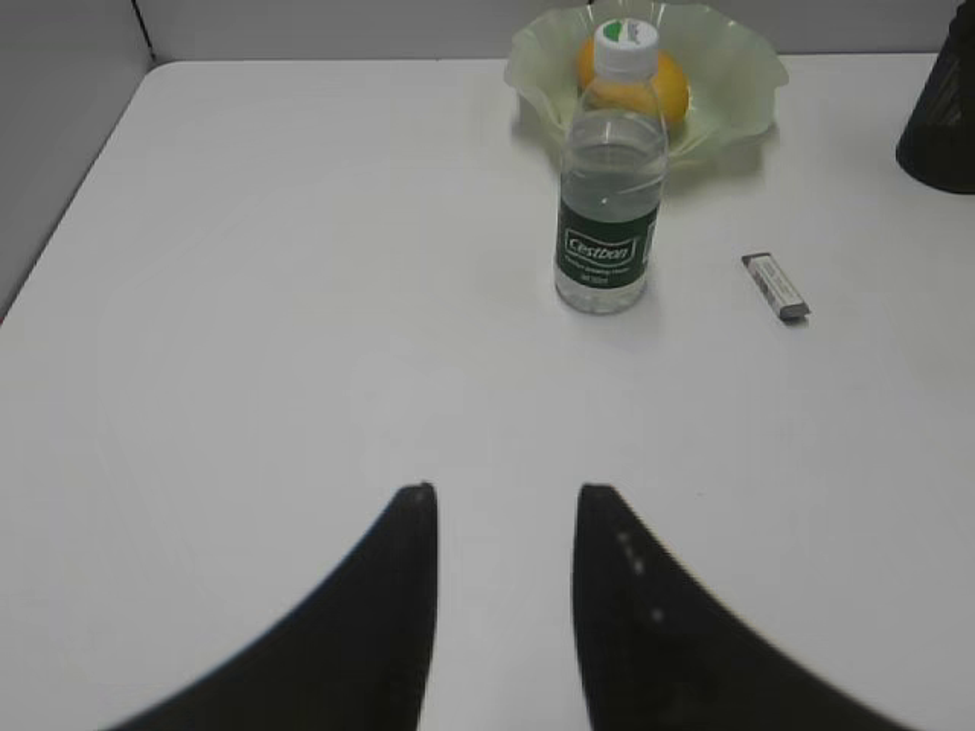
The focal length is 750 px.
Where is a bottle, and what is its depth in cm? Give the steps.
Pixel: (614, 159)
Edge pixels: (562, 157), (664, 175)
Apparent span = √((664 - 562)² + (175 - 157)²) = 104 px
Physical span ≈ 5.6 cm
Depth = focal length × physical span / apparent span = 750 × 5.6 / 104 = 40.4 cm
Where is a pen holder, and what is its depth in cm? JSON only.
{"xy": [936, 151], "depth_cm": 54.7}
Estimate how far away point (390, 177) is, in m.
0.572
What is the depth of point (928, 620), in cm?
34.7
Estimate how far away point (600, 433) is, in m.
0.416
